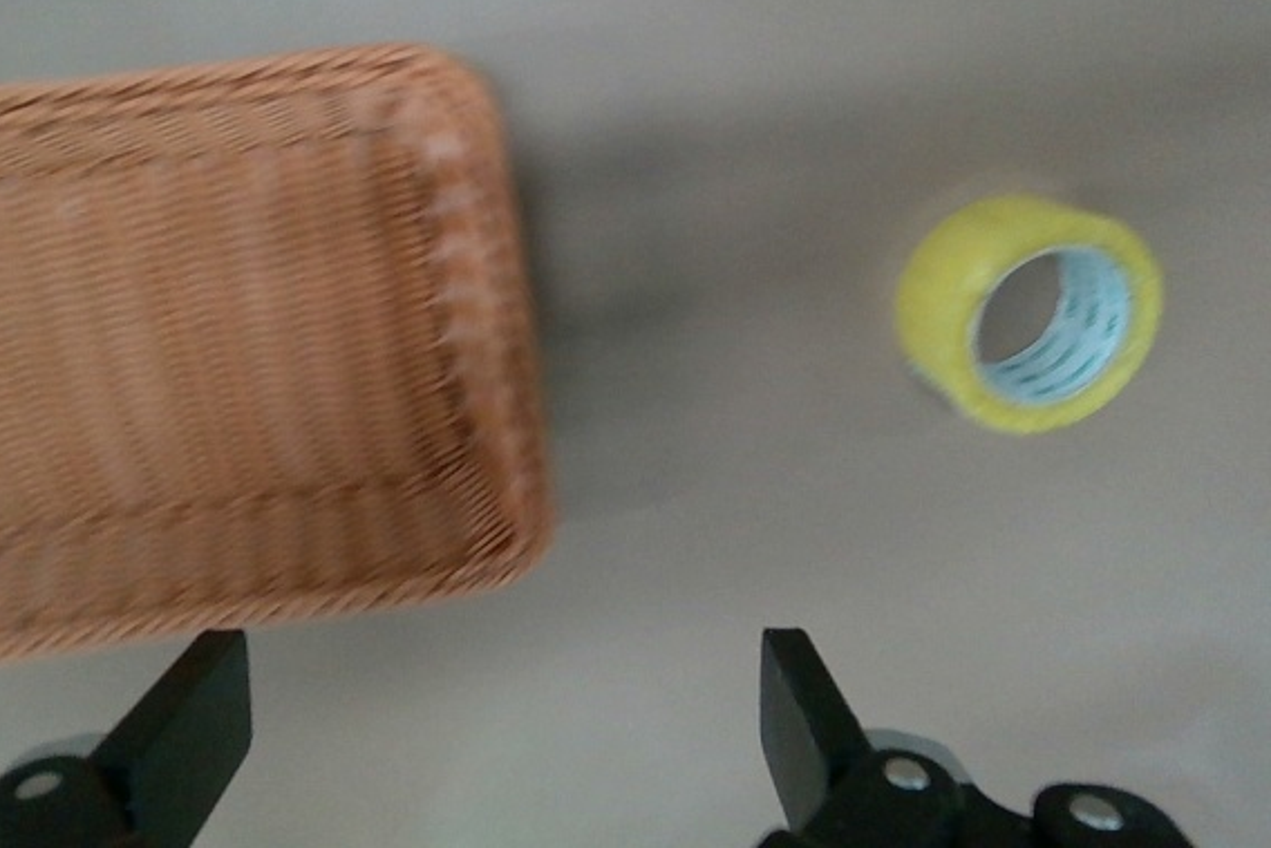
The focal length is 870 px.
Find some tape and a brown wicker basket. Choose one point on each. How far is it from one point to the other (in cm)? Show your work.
Tape: pixel (1095, 343), depth: about 42.4 cm
Brown wicker basket: pixel (189, 345), depth: about 41.1 cm
Difference across the image: about 44.0 cm
Depth difference = 42.4 - 41.1 = 1.3 cm
Distance = sqrt(difference across the image^2 + depth difference^2) = sqrt(44.0^2 + 1.3^2) = 44.0 cm
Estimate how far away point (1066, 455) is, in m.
0.483
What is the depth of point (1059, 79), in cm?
41.4
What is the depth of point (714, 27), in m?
0.391
